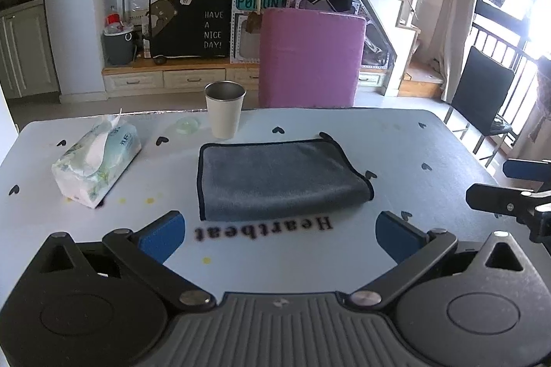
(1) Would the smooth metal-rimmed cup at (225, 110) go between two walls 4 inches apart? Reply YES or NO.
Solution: YES
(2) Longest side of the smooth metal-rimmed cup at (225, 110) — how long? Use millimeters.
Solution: ~124 millimeters
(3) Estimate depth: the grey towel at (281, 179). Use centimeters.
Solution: ~52.0 centimeters
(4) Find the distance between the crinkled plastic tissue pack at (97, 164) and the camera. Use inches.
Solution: ~16.4 inches
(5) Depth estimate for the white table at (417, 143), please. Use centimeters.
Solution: ~68.5 centimeters
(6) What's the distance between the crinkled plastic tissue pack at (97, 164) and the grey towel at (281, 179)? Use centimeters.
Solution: ~32.7 centimeters
